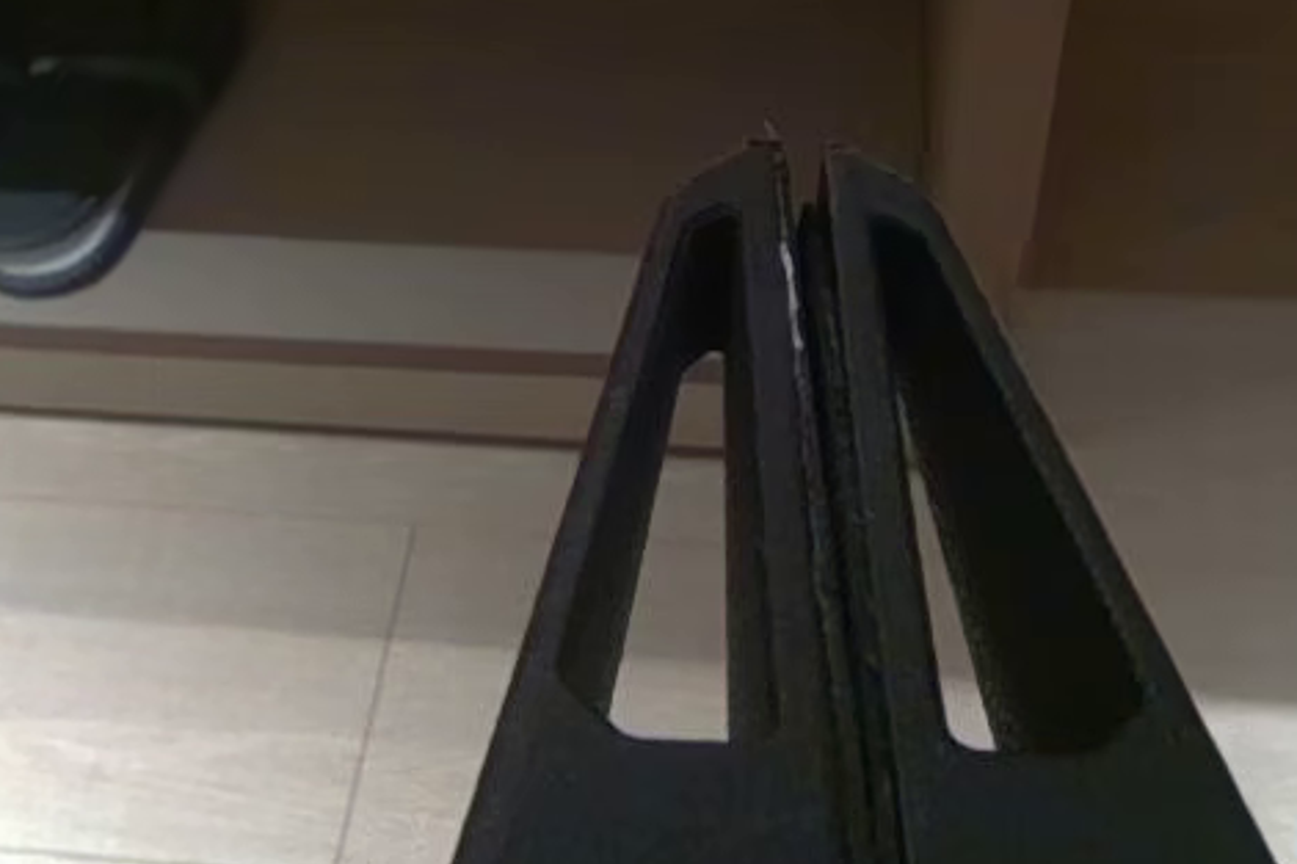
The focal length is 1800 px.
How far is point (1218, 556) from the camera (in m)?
0.91
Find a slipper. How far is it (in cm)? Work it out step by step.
Location: (111, 106)
Endpoints: (27, 82), (177, 158)
Apparent size = sqrt((177 - 27)^2 + (158 - 82)^2) = 168 px
True size ≈ 9.9 cm
Depth = focal length * true size / apparent size = 1800 * 9.9 / 168 = 106.1 cm
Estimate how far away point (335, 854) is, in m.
0.81
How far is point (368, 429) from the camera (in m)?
0.97
